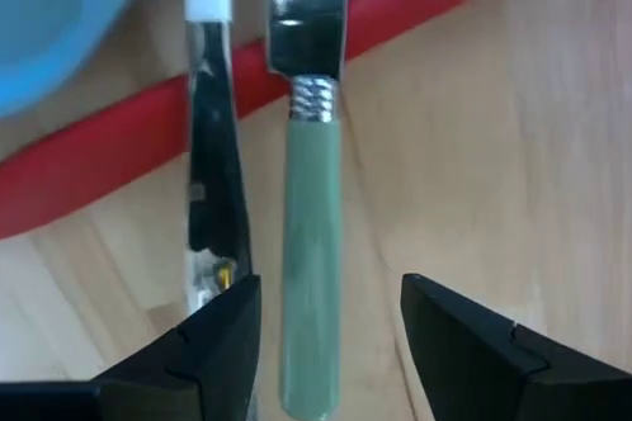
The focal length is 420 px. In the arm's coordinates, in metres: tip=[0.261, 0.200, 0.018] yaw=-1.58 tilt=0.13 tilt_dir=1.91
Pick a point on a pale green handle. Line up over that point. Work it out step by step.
Pale green handle: pixel (312, 214)
Spot straight below the gripper: (341, 293)
Gap right in the picture ~ -0.008 m
Gap up in the picture ~ 0.022 m
Picture right, in the arm's axes = (cos(yaw), sin(yaw)) = (cos(-1.58), sin(-1.58)) = (-0.009, -1.000)
Picture up, in the arm's axes = (-sin(yaw), cos(yaw)) = (1.000, -0.009)
Move = gap right * picture right + gap up * picture up = -0.008 * (-0.009, -1.000) + 0.022 * (1.000, -0.009) = (0.022, 0.008) m
Target = tip + move = (0.261, 0.200) + (0.022, 0.008) = (0.283, 0.208) m
Length of the move = sqrt(0.022**2 + 0.008**2) = 0.023 m
Lined up already (within 0.02 m)? 0.023 >= 0.02, so no
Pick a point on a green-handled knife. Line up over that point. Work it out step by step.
Green-handled knife: pixel (307, 20)
Spot straight below the gripper: (341, 293)
Gap right in the picture ~ -0.010 m
Gap up in the picture ~ 0.066 m
Picture right, in the arm's axes = (cos(yaw), sin(yaw)) = (cos(-1.58), sin(-1.58)) = (-0.009, -1.000)
Picture up, in the arm's axes = (-sin(yaw), cos(yaw)) = (1.000, -0.009)
Move = gap right * picture right + gap up * picture up = -0.010 * (-0.009, -1.000) + 0.066 * (1.000, -0.009) = (0.066, 0.009) m
Target = tip + move = (0.261, 0.200) + (0.066, 0.009) = (0.327, 0.209) m
Length of the move = sqrt(0.066**2 + 0.009**2) = 0.067 m
Lined up already (within 0.02 m)? 0.067 >= 0.02, so no
